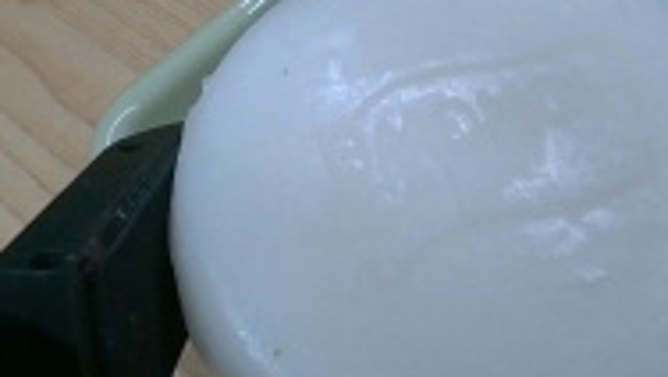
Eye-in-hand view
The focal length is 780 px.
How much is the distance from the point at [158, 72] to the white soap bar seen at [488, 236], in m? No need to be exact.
0.12 metres

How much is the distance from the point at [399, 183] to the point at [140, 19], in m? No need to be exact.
0.17 metres

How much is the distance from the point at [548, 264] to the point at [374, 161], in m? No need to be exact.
0.02 metres

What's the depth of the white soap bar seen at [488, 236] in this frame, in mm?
72 millimetres

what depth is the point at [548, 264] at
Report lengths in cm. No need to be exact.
7 centimetres

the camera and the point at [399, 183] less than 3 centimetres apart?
No

